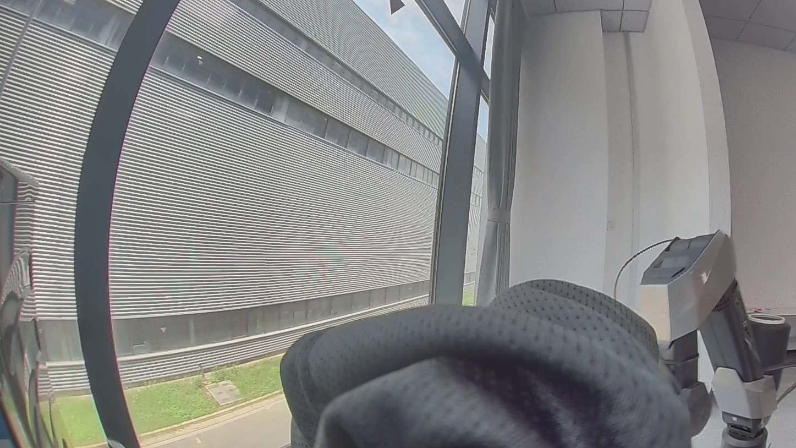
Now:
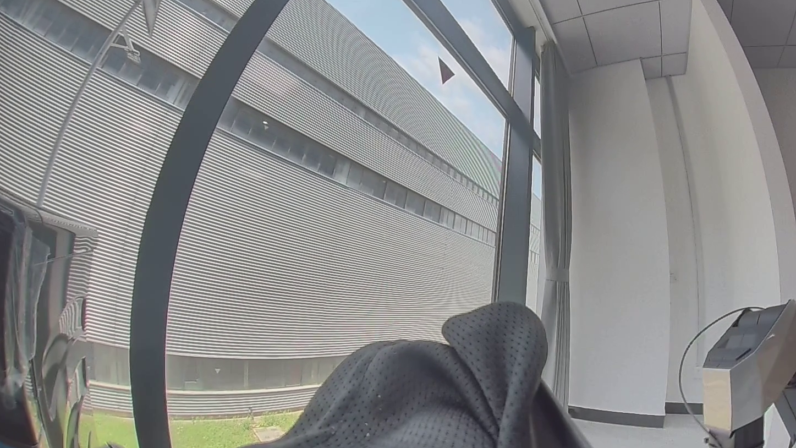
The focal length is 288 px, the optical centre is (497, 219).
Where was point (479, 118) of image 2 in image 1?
[427, 53]
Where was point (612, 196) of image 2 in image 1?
[557, 144]
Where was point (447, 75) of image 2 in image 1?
[396, 5]
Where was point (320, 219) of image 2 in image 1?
[260, 159]
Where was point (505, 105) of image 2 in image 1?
[456, 42]
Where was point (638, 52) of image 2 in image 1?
[599, 4]
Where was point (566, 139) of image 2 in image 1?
[516, 82]
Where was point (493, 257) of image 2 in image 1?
[436, 198]
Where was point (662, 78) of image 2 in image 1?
[619, 33]
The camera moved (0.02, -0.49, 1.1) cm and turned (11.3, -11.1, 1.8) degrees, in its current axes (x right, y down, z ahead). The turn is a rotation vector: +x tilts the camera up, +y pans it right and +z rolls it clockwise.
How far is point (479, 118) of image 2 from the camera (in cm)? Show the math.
Match in image 1: (427, 53)
Lens distortion: too large to triangulate
Depth ≈ 146.1 cm
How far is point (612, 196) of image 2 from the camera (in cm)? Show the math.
Match in image 1: (557, 144)
Lens distortion: small
Without the rotation = (557, 144) rotated by (-11.3, 11.1, -1.8) degrees = (614, 197)
Shift in x = 614 − 612 = 2 px, too small to triangulate
Depth ≈ 201.1 cm
